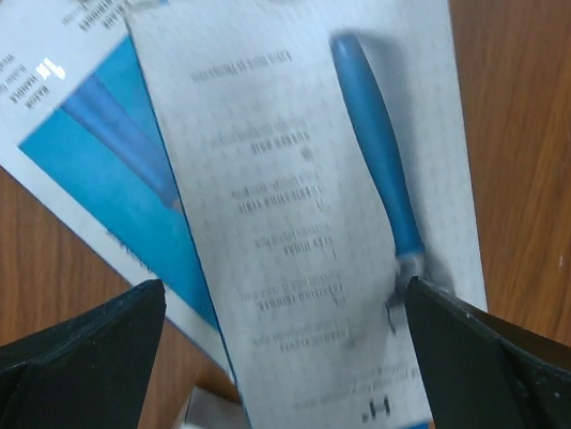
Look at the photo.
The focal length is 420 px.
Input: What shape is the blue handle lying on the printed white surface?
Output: Long, slim and slightly curved
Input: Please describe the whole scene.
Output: A white printed pack holding a blue-handled item lies over another pack with a blue and white design. They rest on a brown wood-look surface, with part of a pale object at the bottom edge. Two dark gripper fingers reach in from the lower corners.
Input: How much farther than the spot at pixel x=476, y=402 is the spot at pixel x=487, y=43 from the camera, in inches?
Output: 5.0
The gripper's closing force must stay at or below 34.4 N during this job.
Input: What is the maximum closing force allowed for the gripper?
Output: The maximum closing force allowed is 34.4 N.
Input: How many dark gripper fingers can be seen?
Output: Two
